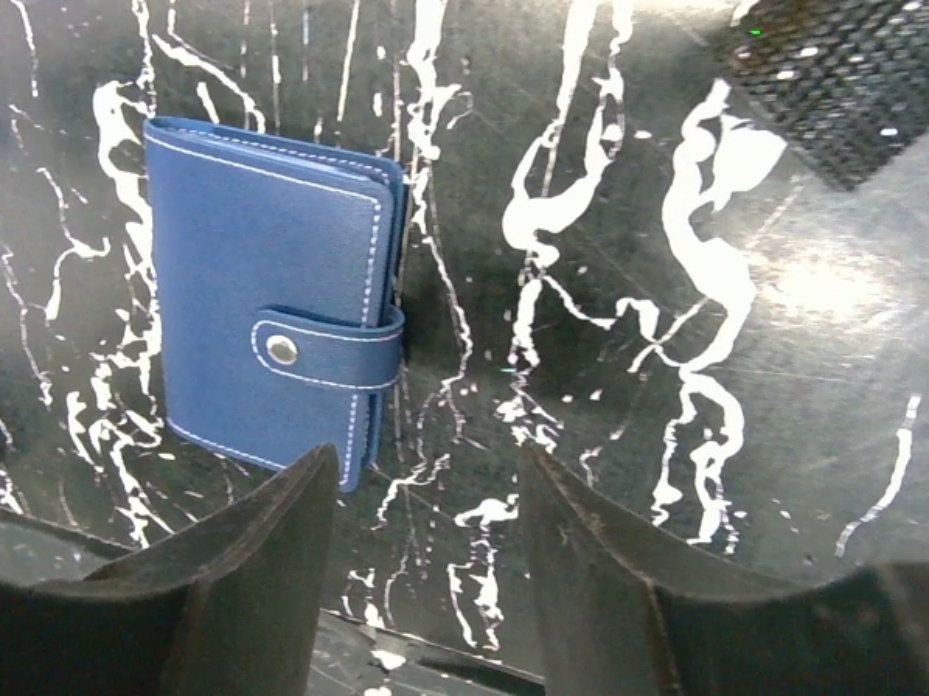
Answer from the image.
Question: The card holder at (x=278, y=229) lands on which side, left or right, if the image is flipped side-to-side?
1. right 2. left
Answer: 1. right

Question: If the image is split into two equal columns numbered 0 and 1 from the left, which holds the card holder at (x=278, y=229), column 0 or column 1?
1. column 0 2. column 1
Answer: 1. column 0

